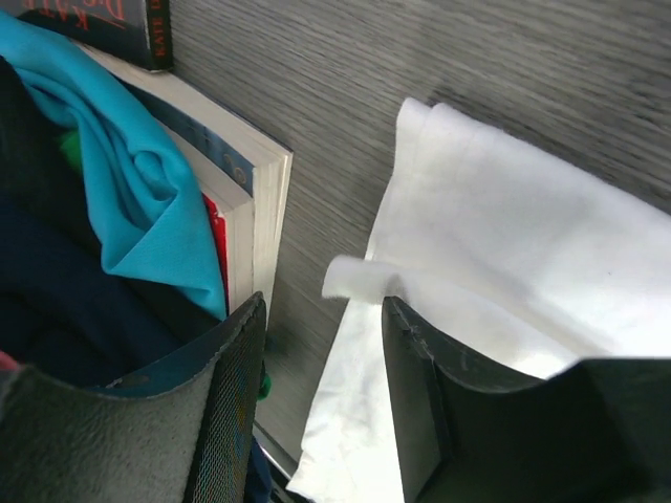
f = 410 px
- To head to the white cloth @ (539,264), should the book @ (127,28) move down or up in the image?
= down
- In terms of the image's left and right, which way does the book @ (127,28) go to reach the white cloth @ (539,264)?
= right
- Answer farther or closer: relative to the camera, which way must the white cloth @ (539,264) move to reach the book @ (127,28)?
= farther
